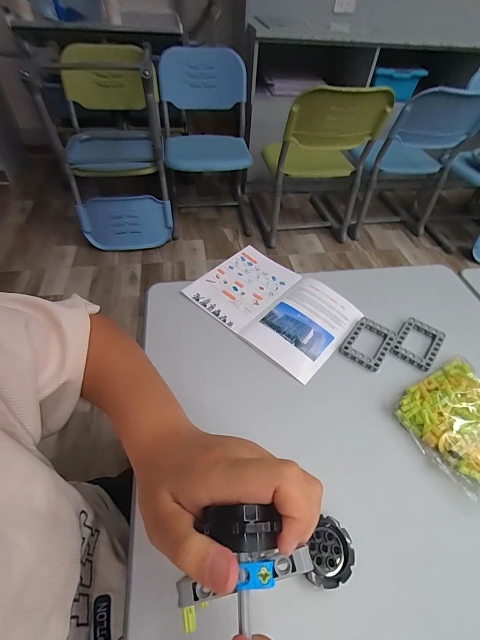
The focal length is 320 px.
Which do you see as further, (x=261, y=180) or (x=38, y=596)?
(x=261, y=180)

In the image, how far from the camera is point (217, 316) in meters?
0.435

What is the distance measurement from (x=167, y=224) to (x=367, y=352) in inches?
46.84

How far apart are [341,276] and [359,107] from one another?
2.808 ft

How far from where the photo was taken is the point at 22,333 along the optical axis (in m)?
0.244

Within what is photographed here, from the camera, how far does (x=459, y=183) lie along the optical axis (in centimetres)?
174.1

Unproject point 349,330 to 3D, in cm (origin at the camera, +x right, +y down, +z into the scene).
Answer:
(14.4, 1.4, 41.7)

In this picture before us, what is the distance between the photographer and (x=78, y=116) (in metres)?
1.442

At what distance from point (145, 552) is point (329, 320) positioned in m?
0.323

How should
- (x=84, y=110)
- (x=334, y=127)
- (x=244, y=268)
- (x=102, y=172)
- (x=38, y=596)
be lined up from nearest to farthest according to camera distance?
(x=38, y=596) → (x=244, y=268) → (x=334, y=127) → (x=102, y=172) → (x=84, y=110)

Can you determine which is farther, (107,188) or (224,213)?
(224,213)

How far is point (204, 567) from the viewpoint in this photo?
14.0 cm

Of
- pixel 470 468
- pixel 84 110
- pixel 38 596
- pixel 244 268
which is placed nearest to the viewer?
pixel 38 596

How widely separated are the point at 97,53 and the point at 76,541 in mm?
1378

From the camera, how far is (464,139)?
121.7 cm

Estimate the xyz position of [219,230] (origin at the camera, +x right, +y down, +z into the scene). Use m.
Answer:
(-0.106, -0.456, 1.608)

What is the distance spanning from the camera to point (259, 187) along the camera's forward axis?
1683 mm

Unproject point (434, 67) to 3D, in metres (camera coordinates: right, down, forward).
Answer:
(0.855, -1.113, 1.393)

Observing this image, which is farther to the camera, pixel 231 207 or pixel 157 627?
pixel 231 207

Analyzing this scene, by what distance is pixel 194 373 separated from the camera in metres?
0.417

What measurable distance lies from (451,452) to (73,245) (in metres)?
1.554

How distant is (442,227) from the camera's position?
161.1 cm

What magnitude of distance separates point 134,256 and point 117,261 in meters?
0.097
